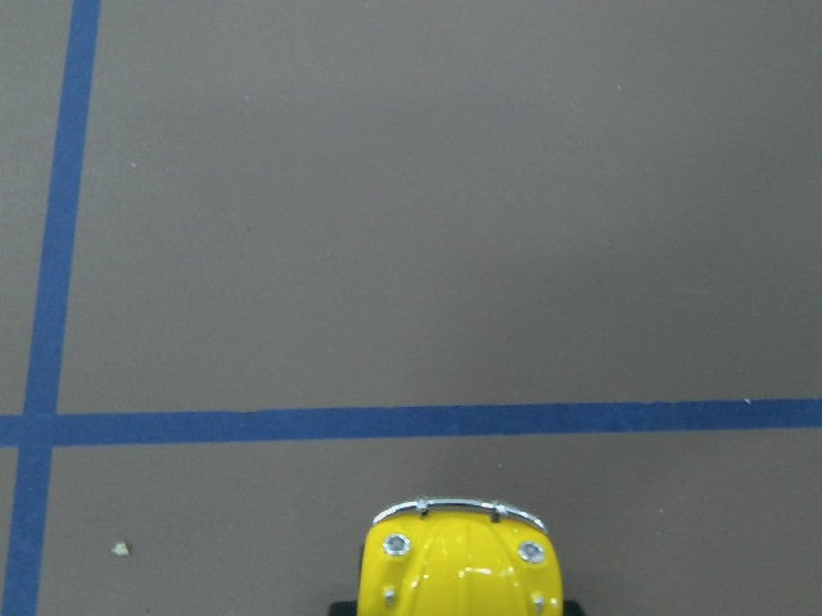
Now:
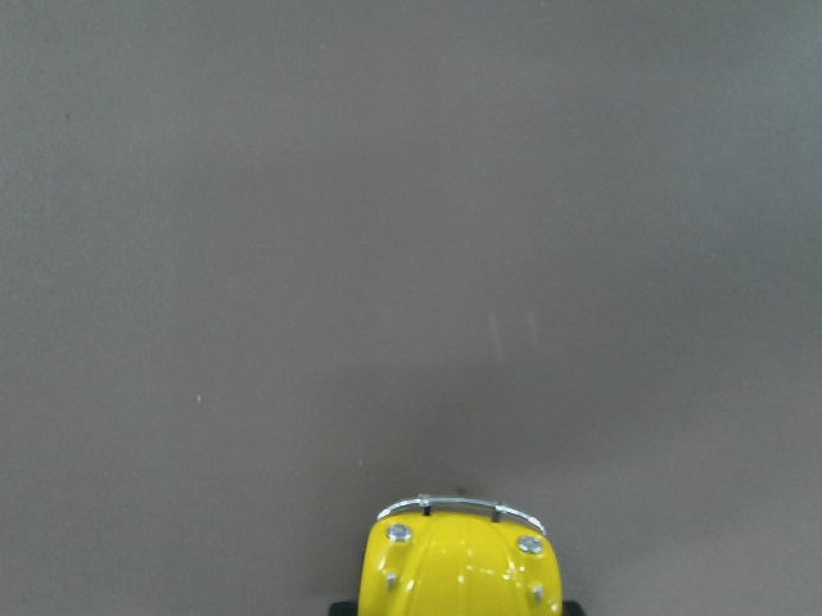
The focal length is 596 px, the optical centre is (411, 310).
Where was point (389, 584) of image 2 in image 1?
moved
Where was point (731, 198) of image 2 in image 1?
out of view
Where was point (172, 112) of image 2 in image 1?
out of view
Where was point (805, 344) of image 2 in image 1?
out of view
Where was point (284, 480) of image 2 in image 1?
out of view
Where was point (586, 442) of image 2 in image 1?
out of view
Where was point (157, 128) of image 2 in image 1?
out of view
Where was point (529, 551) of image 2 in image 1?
moved
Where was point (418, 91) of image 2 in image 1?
out of view
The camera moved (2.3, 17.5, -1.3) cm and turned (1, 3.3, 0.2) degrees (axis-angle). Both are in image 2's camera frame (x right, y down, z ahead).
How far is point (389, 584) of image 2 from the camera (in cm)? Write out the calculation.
Same point in image 1: it moved, so can't triangulate
Estimated depth ≈ 12.9 cm
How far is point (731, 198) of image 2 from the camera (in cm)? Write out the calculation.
Same point in image 1: out of view, so can't triangulate
Estimated depth ≈ 20.7 cm
